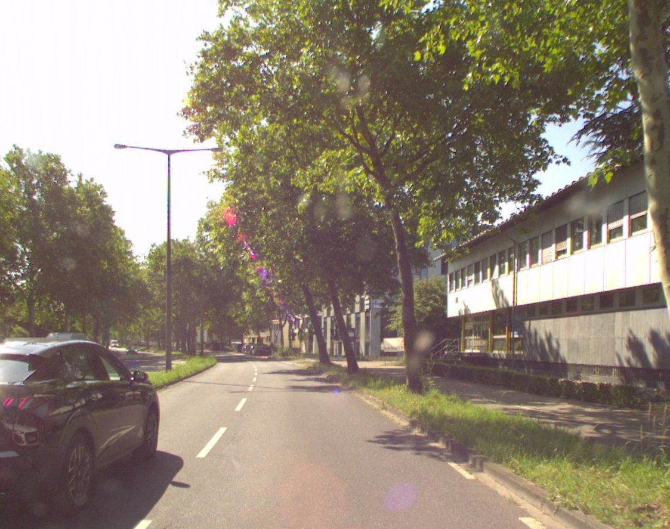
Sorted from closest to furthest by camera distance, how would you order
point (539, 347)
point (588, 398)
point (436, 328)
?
point (588, 398) → point (539, 347) → point (436, 328)

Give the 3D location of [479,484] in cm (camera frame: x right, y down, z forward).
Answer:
(163, 247, 637)

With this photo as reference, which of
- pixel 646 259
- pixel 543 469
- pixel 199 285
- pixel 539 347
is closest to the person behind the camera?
pixel 543 469

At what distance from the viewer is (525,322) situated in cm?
3308

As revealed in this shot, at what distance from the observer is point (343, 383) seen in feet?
75.5

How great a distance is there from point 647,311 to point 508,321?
13843 millimetres

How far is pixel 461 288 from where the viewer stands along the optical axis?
4371 cm

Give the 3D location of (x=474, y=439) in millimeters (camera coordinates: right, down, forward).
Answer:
(2042, 2564, 8419)

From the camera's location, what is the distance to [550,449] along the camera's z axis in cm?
779

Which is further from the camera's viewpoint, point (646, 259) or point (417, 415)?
point (646, 259)

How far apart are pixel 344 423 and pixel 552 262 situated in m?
21.0

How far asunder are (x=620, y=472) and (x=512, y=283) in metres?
28.8

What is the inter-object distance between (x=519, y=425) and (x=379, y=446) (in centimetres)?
268

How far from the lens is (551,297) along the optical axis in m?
29.1

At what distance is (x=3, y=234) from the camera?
2777 cm

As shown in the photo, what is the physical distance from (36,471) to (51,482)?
0.87ft

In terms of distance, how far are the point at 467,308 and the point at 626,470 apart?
36527mm

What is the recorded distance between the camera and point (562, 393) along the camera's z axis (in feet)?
58.7

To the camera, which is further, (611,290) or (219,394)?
(611,290)

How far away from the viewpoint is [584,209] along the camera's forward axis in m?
26.7

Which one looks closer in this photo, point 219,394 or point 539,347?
point 219,394

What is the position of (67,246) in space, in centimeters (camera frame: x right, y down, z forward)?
(-2025, -125, 4313)

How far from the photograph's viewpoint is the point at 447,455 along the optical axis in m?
8.13
